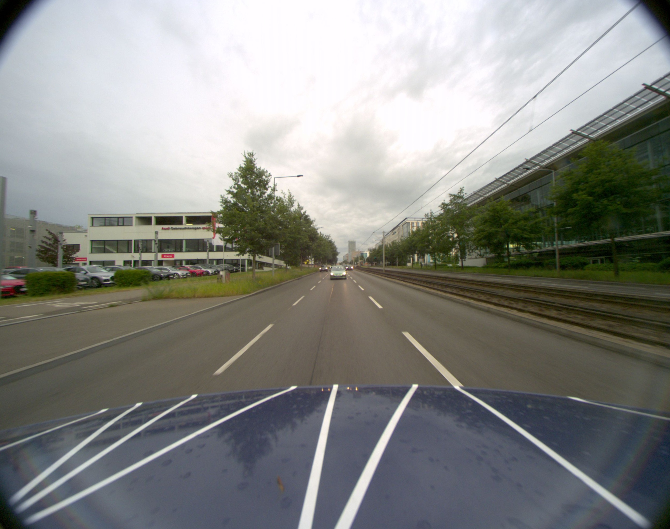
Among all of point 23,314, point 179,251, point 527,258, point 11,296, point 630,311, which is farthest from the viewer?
point 179,251

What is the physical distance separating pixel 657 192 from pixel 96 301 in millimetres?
35800

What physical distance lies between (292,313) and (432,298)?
248 inches

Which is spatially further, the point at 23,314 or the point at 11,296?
the point at 11,296

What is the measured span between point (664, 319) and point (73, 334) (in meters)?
15.5

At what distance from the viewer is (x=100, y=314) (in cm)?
805

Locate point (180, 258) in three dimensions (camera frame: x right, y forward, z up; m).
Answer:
(-30.01, 45.19, 1.55)

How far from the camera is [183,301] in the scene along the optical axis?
36.9 feet

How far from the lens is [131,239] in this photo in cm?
4535

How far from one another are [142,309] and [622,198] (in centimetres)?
3101

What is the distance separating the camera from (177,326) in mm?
7069

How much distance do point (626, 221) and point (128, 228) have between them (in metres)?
68.5

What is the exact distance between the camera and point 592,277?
2051 centimetres

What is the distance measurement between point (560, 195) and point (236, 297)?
88.5 ft

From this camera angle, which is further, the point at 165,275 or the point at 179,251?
the point at 179,251

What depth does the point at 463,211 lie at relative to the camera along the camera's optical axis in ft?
136

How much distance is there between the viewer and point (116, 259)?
148 feet

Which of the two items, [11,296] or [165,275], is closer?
[11,296]

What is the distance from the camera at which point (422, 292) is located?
12316 millimetres

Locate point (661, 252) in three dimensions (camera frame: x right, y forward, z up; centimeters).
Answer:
(3637, 2630, 164)

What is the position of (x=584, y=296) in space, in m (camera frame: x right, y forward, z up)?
(10.70, 10.16, -1.27)

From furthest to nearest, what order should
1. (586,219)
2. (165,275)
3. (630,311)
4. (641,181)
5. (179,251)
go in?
(179,251) → (165,275) → (586,219) → (641,181) → (630,311)

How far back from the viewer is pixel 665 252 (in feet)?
84.9
